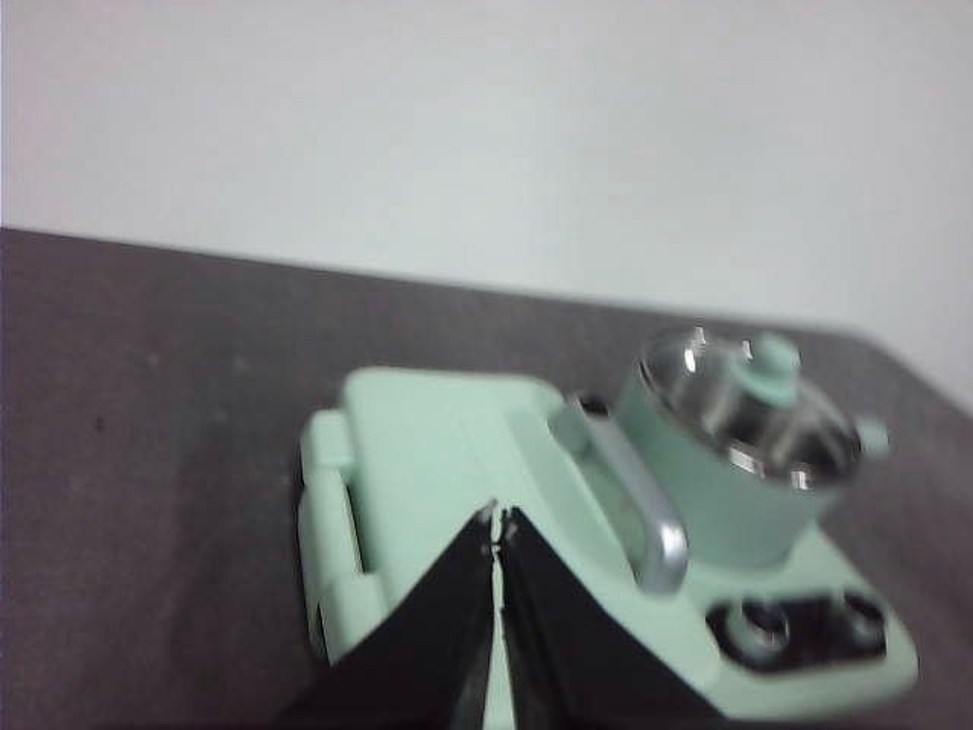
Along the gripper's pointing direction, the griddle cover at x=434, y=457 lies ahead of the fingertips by 10.2 inches.
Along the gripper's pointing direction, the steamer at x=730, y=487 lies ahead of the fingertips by 10.2 inches.
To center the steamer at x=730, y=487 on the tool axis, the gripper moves 5.5 inches to the right and 5.6 inches down.
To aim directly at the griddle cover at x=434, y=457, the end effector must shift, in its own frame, down.
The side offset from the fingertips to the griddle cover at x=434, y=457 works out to 1.5 inches to the left.
